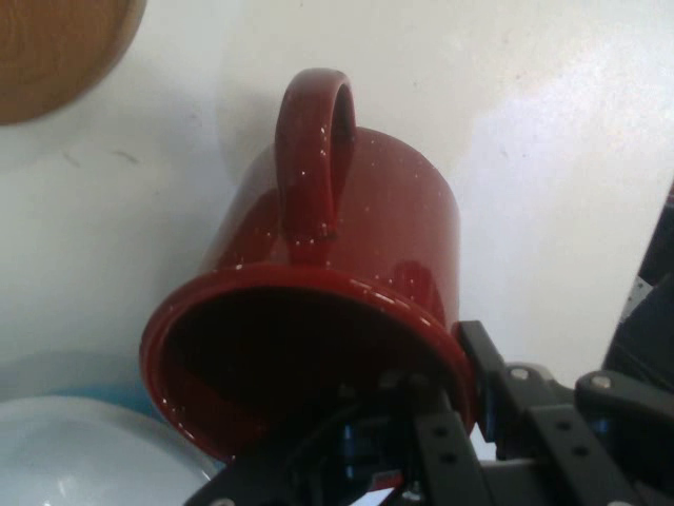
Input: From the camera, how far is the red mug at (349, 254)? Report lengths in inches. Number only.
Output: 5.7
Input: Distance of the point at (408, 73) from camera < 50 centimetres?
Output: Yep
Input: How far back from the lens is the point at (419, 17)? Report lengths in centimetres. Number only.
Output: 26.7
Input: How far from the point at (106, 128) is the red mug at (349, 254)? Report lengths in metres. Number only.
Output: 0.180
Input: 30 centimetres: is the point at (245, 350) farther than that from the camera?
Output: Nope
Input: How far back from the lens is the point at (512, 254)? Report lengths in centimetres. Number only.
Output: 28.9
